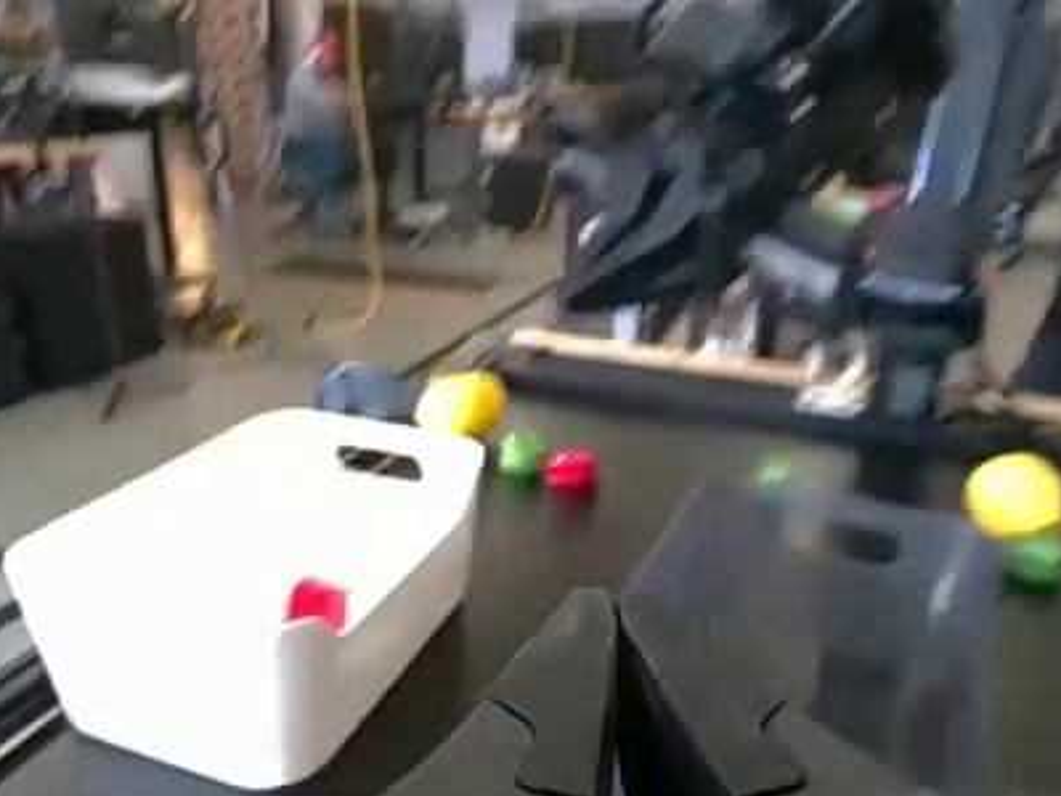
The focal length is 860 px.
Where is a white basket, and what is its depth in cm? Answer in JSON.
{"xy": [213, 688], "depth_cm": 31.5}
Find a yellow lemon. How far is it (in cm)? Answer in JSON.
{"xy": [1017, 486], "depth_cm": 52.7}
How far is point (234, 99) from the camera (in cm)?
407.7
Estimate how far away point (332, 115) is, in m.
4.42
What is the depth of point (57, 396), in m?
3.14
